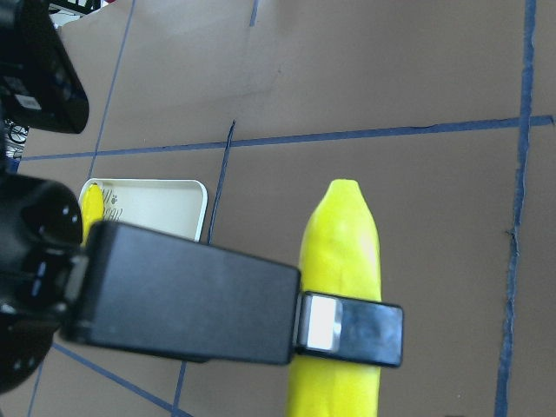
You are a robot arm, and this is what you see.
The spot at (460,139) has a depth from the camera of 17 inches.
distance from the spot at (463,166) to the spot at (407,128) is roughly 3 inches
Between the spot at (463,166) and the spot at (39,160), the one closer to the camera is the spot at (463,166).
